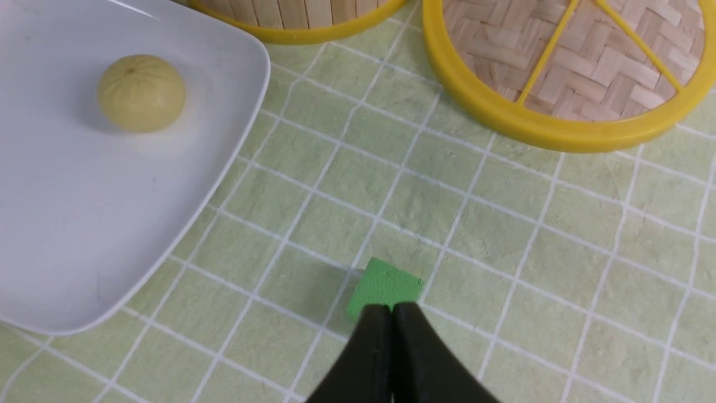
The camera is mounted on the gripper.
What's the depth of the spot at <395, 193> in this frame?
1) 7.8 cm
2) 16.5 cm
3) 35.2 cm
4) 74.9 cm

3

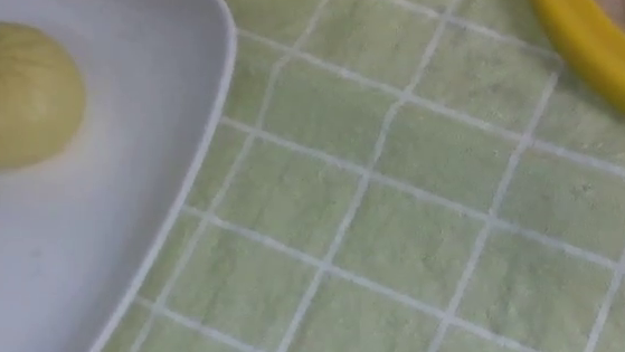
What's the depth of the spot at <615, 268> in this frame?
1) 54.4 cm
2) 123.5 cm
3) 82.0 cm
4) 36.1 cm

4

